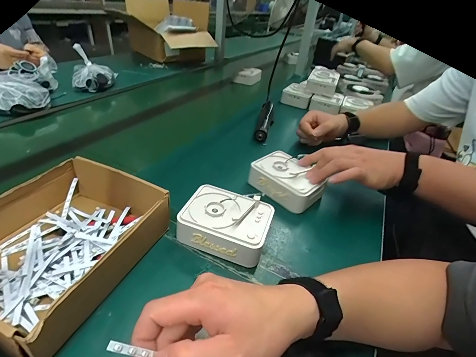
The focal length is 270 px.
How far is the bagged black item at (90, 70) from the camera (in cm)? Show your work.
Edges: (79, 43), (79, 90)
Actual span parallel to the image plane ≈ 15.1 cm
Span in pixels = 90 - 43 = 47 px
Distance from the camera = focal length · actual span / span in pixels = 270 · 15.1 / 47 = 86.7 cm
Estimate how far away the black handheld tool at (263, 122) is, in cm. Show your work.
Edges: (271, 101), (258, 142)
Actual span parallel to the image plane ≈ 12.0 cm
Span in pixels = √((271 - 258)² + (142 - 101)²) = 43 px
Distance from the camera = focal length · actual span / span in pixels = 270 · 12.0 / 43 = 75.3 cm
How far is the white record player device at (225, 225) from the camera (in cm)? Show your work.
Edges: (178, 212), (265, 241)
Actual span parallel to the image plane ≈ 13.6 cm
Span in pixels = √((265 - 178)² + (241 - 212)²) = 92 px
Distance from the camera = focal length · actual span / span in pixels = 270 · 13.6 / 92 = 39.9 cm
